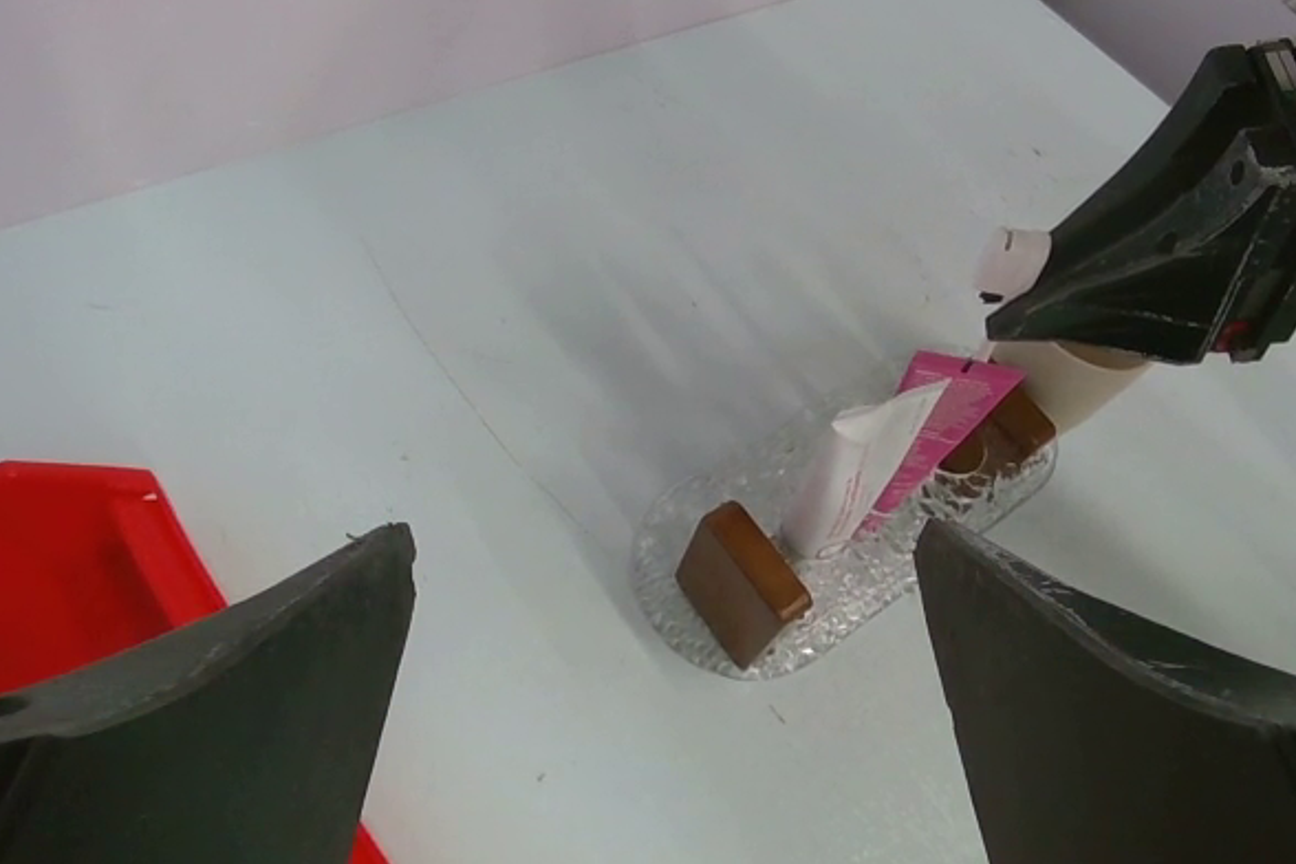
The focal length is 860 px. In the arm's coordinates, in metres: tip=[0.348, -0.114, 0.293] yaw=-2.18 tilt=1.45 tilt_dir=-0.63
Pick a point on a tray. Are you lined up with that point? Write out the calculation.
Tray: at (847, 616)
Spot straight below the gripper: (586, 808)
Error right in the image ≈ 0.128 m
Error up in the image ≈ 0.092 m
Image right, in the arm's axes = (cos(yaw), sin(yaw)) = (cos(-2.18), sin(-2.18)) = (-0.572, -0.820)
Image up, in the arm's axes = (-sin(yaw), cos(yaw)) = (0.820, -0.572)
Move = error right * image right + error up * image up = 0.128 * (-0.572, -0.820) + 0.092 * (0.820, -0.572) = (0.002, -0.158) m
Target = tip + move = (0.348, -0.114) + (0.002, -0.158) = (0.350, -0.272) m
Distance to move = sqrt(0.002^2 + (-0.158)^2) = 0.158 m
Lined up (within 0.02 m)? 0.158 >= 0.02, so no
